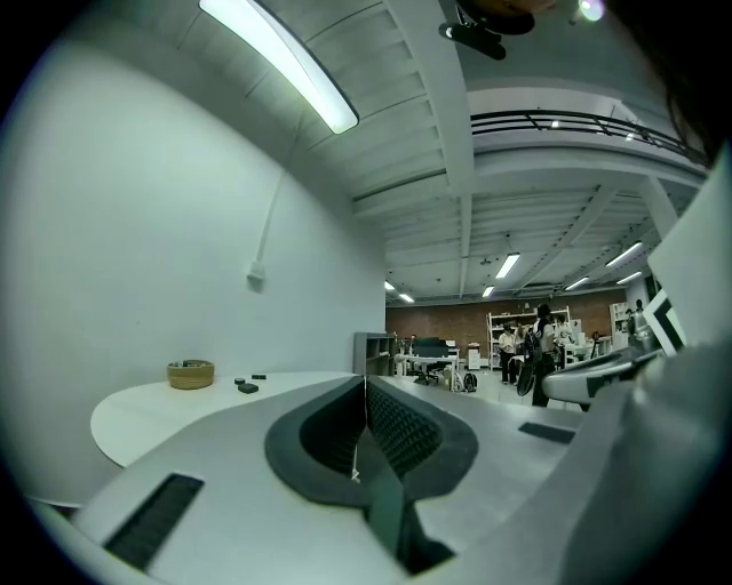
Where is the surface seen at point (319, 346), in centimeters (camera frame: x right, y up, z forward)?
(-35.6, -42.0, 131.2)

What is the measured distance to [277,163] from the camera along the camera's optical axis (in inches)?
39.41

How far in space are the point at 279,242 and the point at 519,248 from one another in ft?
13.048

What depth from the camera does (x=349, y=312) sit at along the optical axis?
1.710 m

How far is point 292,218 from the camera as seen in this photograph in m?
1.143

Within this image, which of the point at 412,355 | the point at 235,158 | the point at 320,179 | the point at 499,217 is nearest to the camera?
the point at 235,158

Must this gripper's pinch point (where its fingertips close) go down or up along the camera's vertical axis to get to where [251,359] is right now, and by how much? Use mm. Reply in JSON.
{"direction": "down", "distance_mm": 309}

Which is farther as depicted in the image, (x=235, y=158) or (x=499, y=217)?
(x=499, y=217)

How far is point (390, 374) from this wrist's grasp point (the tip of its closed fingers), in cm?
245.4

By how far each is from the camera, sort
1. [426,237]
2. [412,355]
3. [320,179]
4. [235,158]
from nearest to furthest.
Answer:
[235,158], [320,179], [426,237], [412,355]

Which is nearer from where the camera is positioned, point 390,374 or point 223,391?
point 223,391

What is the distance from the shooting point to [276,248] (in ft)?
3.358

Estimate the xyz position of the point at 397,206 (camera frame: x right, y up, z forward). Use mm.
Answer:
(360, 971, 1776)

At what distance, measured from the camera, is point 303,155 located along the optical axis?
4.026ft

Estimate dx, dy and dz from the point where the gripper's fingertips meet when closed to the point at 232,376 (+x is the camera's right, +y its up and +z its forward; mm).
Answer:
(-676, -367, 592)

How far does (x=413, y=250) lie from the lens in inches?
126.31

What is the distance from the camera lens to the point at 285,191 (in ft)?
3.546

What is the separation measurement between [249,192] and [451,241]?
9.608ft

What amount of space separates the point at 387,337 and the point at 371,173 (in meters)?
1.915

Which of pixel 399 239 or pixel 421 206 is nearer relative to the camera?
pixel 421 206

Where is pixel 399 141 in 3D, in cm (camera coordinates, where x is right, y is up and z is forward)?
(30.1, 131.9, 119.0)

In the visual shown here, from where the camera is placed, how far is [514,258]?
2329mm

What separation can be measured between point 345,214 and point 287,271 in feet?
3.376

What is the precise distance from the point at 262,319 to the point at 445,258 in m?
3.526

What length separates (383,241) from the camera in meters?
2.719

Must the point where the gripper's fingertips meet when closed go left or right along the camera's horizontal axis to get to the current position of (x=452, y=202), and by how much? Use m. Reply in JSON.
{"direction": "right", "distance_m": 1.082}

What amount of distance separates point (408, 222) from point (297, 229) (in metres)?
1.731
